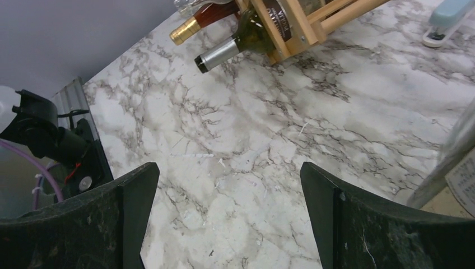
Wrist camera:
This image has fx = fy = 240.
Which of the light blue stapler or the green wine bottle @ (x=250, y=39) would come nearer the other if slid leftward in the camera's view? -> The light blue stapler.
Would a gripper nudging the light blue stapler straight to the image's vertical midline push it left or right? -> Left.
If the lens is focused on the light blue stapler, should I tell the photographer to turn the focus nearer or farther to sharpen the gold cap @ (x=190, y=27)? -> Farther.
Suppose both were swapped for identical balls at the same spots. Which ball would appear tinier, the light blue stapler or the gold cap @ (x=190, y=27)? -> The gold cap.
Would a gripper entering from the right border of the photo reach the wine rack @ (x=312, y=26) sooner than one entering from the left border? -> Yes.
